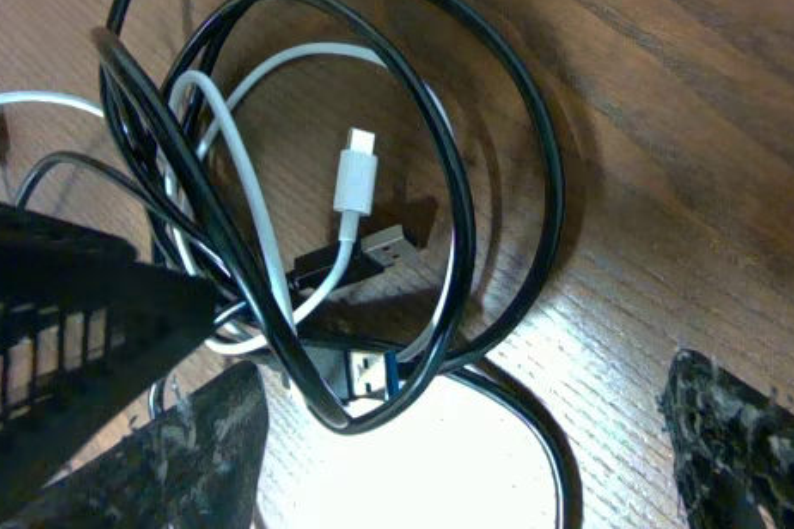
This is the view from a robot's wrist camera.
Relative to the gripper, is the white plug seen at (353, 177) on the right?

No

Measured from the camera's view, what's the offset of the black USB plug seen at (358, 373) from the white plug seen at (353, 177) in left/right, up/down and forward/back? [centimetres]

Right: 0.1 cm; down: 5.3 cm; forward: 0.4 cm

